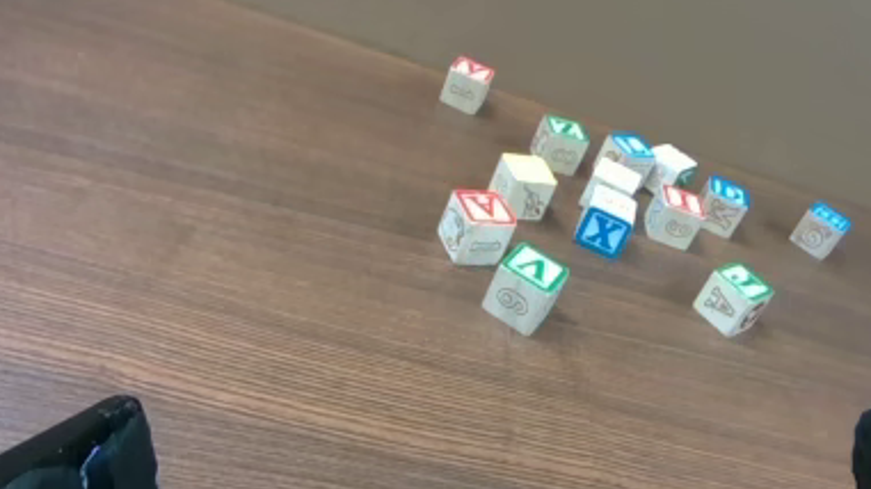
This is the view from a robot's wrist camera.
Suppose a hand presses on the camera-view left side of the red-faced cube located at x=677, y=209 and shoves it sideways; will the red-faced cube located at x=677, y=209 go toward the gripper or away from the gripper? -> Away from the gripper
If the photo were flipped upside down, which of the red-faced cube located at x=677, y=209 or the green-faced cube located at x=732, y=298 would end up nearer the bottom edge? -> The red-faced cube
If the robot must leave behind whichever item appears nearer the bottom of the photo, which of the red-faced cube located at x=677, y=209 or the green-faced cube located at x=732, y=298 does it take? -> The red-faced cube
